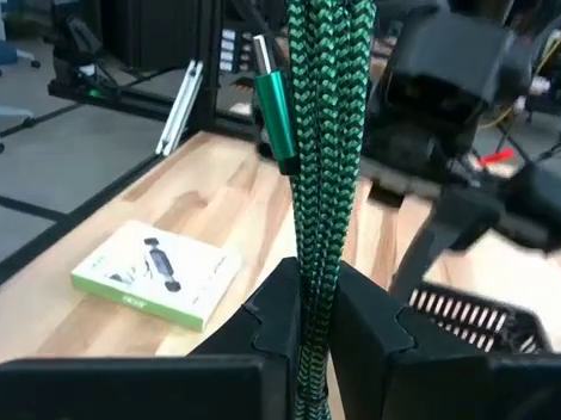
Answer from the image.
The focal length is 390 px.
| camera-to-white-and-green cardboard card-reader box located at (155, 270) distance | 32 centimetres |
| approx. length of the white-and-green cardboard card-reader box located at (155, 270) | 12 centimetres |
